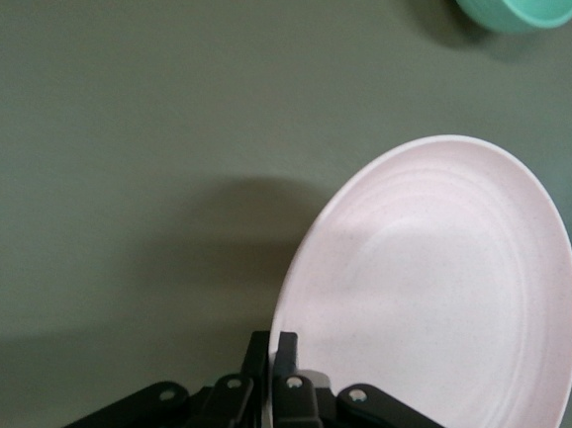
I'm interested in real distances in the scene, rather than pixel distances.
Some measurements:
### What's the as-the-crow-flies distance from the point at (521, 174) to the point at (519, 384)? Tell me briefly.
I get 11 cm.

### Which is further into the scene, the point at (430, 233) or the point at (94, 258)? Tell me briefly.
The point at (94, 258), it's more distant.

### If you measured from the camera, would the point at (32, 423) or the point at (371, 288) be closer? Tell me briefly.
The point at (371, 288) is closest.

